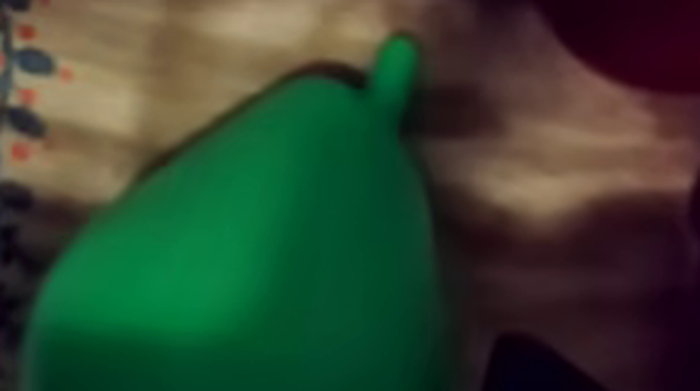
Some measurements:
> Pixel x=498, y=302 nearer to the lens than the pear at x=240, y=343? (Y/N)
N
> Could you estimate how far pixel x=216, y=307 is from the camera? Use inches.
~4.7in
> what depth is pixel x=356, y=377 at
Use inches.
~4.8in
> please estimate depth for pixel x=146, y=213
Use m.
~0.127m
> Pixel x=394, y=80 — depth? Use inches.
~6.3in
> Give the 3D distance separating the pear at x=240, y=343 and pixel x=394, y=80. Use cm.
~6.0cm
